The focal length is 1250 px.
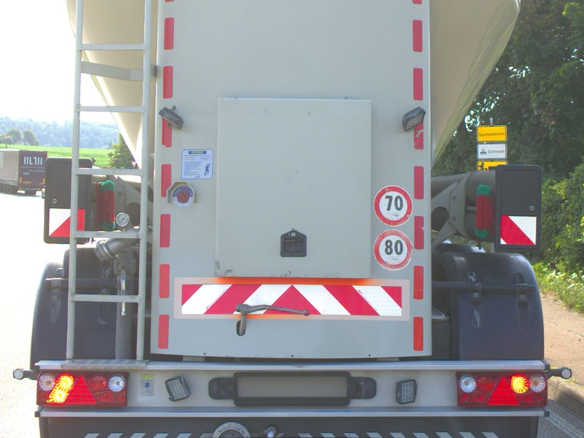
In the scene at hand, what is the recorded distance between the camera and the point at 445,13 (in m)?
6.21

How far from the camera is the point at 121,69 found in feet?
22.2

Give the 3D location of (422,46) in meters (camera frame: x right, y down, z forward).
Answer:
(0.64, -0.83, 6.08)

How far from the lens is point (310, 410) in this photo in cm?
597

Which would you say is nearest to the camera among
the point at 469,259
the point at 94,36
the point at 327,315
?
the point at 327,315

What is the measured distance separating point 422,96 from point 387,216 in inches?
24.7

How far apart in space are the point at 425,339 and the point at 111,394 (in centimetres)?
151

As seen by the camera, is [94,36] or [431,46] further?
[94,36]

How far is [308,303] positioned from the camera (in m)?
5.83

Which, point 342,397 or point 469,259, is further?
point 469,259

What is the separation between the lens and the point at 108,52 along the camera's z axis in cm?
662

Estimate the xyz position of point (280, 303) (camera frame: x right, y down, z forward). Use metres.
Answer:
(-0.05, 0.39, 5.83)

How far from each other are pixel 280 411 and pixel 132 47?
2.04 m

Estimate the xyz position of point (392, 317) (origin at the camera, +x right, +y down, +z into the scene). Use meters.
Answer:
(0.47, 0.46, 5.90)

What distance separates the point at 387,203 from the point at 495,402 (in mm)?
1053

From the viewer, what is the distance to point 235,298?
230 inches

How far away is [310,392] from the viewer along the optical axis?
595 cm

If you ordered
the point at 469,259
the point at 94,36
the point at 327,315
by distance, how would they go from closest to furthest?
the point at 327,315, the point at 94,36, the point at 469,259

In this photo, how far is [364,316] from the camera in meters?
5.88

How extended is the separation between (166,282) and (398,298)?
110 centimetres

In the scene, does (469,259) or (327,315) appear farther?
(469,259)

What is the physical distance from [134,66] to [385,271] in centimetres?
178

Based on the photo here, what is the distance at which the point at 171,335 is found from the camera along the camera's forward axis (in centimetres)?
588
